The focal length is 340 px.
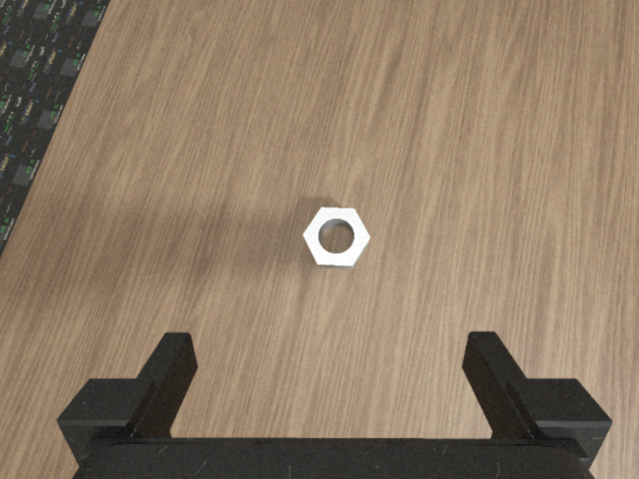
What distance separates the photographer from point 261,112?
0.272 metres

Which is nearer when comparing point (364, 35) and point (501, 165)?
point (501, 165)

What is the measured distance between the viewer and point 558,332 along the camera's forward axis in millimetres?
220

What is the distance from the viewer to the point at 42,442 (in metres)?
0.231

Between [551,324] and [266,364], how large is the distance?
7.46 inches

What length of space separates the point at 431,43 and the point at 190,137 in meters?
0.208

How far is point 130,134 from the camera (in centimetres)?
27.7

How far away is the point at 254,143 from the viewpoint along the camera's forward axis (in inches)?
10.49

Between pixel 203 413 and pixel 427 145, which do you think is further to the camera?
pixel 427 145

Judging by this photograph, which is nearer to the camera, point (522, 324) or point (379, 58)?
point (522, 324)

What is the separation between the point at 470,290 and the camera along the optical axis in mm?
230

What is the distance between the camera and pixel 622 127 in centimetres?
24.5

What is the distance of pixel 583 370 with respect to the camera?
21.4cm

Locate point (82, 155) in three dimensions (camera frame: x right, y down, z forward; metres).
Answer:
(-0.194, -0.068, 0.277)

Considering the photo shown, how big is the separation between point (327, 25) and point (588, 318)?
0.960 ft

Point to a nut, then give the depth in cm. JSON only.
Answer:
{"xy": [329, 221], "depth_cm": 23.2}

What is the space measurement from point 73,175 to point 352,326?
25.1 centimetres

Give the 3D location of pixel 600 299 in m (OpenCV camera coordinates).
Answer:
(0.184, 0.039, 0.222)
